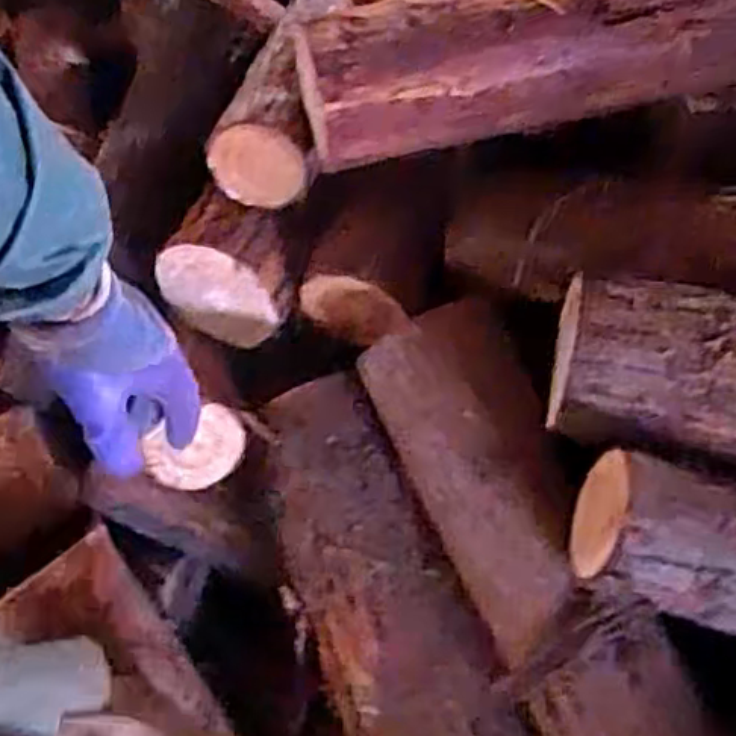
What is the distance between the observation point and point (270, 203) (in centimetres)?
91.7

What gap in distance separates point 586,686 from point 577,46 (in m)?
0.525

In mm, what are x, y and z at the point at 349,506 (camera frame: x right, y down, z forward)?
(-18, 123, 859)

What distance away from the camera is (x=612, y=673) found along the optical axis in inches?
31.15

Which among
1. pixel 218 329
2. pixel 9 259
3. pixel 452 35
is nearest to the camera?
pixel 9 259

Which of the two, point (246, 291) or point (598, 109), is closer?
point (598, 109)

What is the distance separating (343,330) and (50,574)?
14.23 inches

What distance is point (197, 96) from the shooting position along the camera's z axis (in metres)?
1.119

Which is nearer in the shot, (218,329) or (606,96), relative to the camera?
(606,96)

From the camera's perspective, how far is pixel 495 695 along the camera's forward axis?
80.1 centimetres

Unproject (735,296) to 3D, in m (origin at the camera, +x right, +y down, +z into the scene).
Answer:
(0.305, -0.062, 0.802)

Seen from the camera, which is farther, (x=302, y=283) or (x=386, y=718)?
(x=302, y=283)

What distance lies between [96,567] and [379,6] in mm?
580

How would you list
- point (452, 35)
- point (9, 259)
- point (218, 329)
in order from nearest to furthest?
point (9, 259)
point (452, 35)
point (218, 329)

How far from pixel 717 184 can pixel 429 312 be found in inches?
10.90

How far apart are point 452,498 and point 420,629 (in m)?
0.112

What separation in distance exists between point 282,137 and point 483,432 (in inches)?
13.06

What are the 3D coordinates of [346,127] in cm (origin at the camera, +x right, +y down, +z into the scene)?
(-1.9, -20.5, 78.6)

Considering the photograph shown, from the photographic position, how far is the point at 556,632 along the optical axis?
0.798 m

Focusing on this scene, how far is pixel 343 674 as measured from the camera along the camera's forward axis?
843 millimetres

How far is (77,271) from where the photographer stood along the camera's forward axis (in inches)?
18.30

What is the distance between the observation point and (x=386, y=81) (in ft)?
2.539

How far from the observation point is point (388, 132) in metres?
0.798
